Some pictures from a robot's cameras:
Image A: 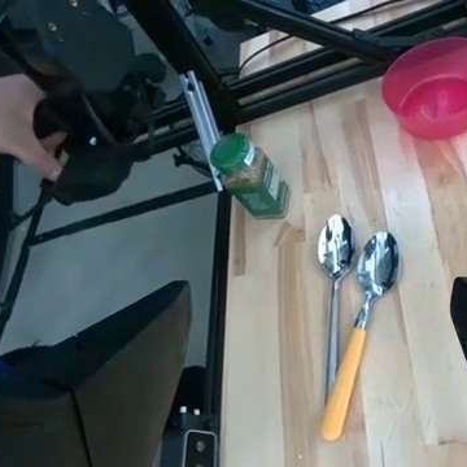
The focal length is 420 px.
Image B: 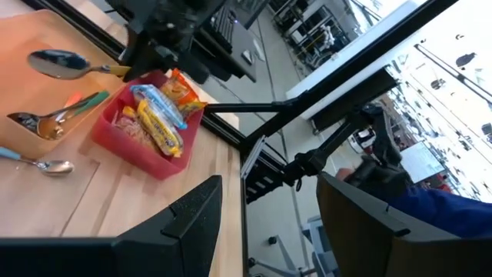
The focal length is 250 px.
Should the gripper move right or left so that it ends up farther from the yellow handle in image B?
Right.

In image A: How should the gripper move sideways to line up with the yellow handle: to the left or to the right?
Right.

